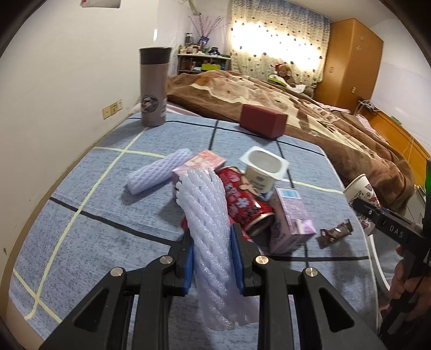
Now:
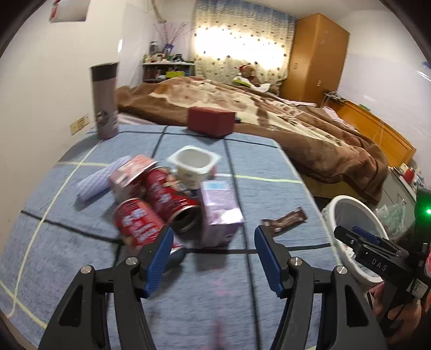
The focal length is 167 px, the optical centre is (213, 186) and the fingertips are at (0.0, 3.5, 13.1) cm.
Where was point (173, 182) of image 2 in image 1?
[249, 185]
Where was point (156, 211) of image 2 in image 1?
[231, 215]
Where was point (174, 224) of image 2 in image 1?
[248, 230]
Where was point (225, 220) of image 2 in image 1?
[303, 230]
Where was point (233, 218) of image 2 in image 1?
[309, 228]
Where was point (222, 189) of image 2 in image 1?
[296, 198]
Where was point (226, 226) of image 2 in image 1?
[303, 236]
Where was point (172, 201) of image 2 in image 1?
[252, 207]
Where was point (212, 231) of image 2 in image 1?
[290, 239]
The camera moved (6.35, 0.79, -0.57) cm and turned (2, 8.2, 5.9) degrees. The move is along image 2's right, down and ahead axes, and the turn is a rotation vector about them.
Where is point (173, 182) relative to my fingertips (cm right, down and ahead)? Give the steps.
Match in image 1: (249, 185)
Lens distortion: small
With the camera's turn undone = (249, 185) rotated by (-2, -8.2, -5.9) degrees = (225, 188)
Disparity in x = 225 - 173 = 52 px
Pixels from centre = 225 - 213 = 12 px
Depth = (focal length * move right - pixels from centre * move ahead) / disparity = (167 * 6.35 - 12 * (-0.57)) / 52 = (1060.45 - (-6.84)) / 52 = 1067.29 / 52 = 20.5 cm
Right of the camera = (x - centre x) * depth / focal length = (173 - 213) * 20.5 / 167 = -4.9 cm
Down from the camera = (y - centre y) * depth / focal length = (182 - 186) * 20.5 / 167 = -0.5 cm
From the fingertips = (right, down, depth) - fingertips = (-4.9, -0.5, 20.5) - (0.0, 3.5, 13.1) = (-4.9, -4.0, 7.4) cm
Would the fingertips close on that exact spot? no
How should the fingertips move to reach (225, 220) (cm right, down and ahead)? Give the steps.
Match in image 1: (303, 230)
Lens distortion: too large to triangulate
Depth: about 16.8 cm
Right of the camera = (x - centre x) * depth / focal length = (225 - 213) * 16.8 / 167 = 1.2 cm
Down from the camera = (y - centre y) * depth / focal length = (220 - 186) * 16.8 / 167 = 3.4 cm
From the fingertips = (right, down, depth) - fingertips = (1.2, 3.4, 16.8) - (0.0, 3.5, 13.1) = (1.2, -0.1, 3.7) cm
Would the fingertips close on that exact spot? no
